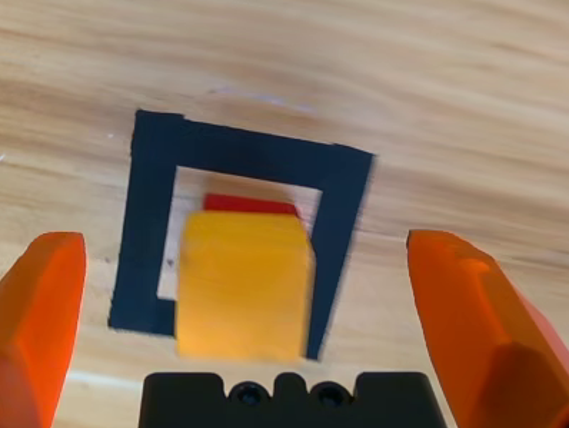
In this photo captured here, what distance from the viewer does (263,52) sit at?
0.227m

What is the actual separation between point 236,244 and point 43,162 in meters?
0.112

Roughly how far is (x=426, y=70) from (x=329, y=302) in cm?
11.0

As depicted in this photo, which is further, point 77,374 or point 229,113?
point 77,374

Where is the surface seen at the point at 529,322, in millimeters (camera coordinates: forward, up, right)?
(109, -20, 45)

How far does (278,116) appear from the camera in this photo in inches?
9.27

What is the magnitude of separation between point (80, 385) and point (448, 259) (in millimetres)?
202

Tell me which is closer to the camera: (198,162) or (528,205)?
(198,162)

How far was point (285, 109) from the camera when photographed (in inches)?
9.25

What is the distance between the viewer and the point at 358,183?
0.247m

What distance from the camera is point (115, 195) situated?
0.238m

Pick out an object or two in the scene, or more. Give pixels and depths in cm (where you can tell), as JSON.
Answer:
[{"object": "red cube", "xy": [250, 205]}, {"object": "yellow cube", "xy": [245, 285], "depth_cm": 16.9}]

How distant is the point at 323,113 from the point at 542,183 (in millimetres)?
102

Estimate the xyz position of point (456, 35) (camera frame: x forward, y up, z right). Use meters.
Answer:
(0.233, 0.072, 0.069)

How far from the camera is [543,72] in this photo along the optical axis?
24.1 centimetres

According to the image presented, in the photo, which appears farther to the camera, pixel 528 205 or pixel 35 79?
pixel 528 205

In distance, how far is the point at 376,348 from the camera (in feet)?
0.895

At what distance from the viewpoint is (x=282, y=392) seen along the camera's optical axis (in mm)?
76
